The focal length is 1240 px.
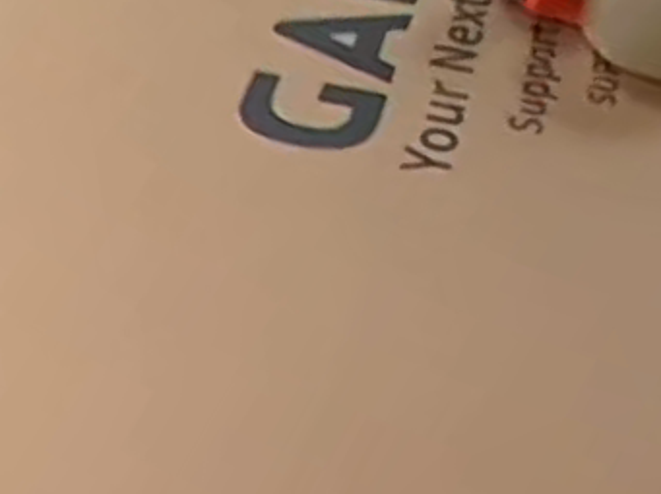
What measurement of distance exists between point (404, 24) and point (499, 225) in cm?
14.7

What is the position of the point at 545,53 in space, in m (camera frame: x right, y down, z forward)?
(0.119, -0.107, 0.688)

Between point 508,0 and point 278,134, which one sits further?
point 508,0

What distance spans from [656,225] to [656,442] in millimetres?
110

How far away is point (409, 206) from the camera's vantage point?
630 millimetres

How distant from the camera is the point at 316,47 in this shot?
68.7 centimetres

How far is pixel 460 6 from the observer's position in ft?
2.357

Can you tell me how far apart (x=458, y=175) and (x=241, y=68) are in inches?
5.52

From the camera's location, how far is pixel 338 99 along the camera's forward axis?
2.156 ft

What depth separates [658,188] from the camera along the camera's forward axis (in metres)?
0.641

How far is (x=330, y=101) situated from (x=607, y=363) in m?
0.196

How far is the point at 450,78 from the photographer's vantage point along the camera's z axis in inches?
26.57

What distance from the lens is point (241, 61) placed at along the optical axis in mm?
684

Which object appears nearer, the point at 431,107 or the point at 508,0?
the point at 431,107

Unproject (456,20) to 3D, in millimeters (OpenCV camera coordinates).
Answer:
(72, -130, 709)

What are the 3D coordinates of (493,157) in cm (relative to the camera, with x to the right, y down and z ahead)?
(8.3, -4.6, 63.8)

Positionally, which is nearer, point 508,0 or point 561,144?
point 561,144

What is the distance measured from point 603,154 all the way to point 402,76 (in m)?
0.115

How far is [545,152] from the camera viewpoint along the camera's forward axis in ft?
2.117

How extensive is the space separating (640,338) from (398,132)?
159 mm

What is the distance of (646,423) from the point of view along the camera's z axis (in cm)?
59.7
